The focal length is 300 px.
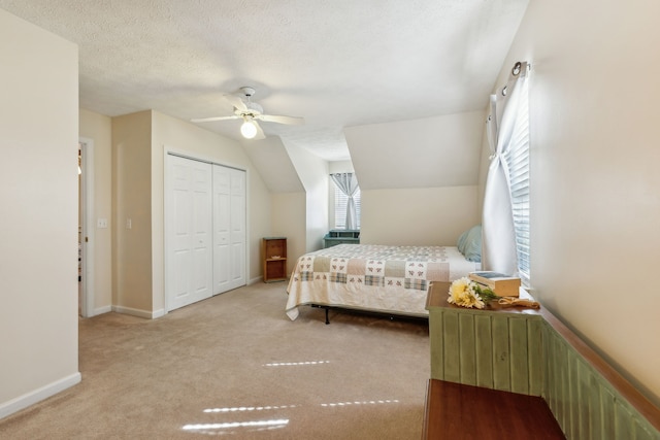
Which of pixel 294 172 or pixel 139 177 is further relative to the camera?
pixel 294 172

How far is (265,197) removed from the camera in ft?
18.8

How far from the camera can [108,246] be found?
3.70 metres

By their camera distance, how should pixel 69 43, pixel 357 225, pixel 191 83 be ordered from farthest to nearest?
1. pixel 357 225
2. pixel 191 83
3. pixel 69 43

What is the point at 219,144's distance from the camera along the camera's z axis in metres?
4.51

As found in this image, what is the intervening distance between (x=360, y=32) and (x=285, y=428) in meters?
2.57

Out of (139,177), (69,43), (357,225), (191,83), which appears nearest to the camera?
(69,43)

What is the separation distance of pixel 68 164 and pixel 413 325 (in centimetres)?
339

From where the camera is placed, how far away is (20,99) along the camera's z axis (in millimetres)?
1896

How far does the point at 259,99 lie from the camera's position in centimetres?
325

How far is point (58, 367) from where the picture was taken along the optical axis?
205 centimetres

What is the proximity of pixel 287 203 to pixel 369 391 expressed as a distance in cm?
420

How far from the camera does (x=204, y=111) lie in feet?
11.8

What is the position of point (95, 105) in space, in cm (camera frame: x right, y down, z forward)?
(-265, -129, 333)

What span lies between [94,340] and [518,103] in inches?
158

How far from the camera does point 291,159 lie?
4.99 meters

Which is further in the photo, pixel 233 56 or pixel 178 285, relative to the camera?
pixel 178 285

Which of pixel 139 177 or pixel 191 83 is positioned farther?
pixel 139 177

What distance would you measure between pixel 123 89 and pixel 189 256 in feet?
6.90

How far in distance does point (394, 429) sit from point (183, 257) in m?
3.32

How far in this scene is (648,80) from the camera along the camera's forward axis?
0.72 m

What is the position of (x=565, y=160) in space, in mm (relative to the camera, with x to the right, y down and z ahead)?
(951, -241, 1190)

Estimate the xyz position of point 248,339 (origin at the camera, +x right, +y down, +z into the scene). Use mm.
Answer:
(-796, 1162, 2865)
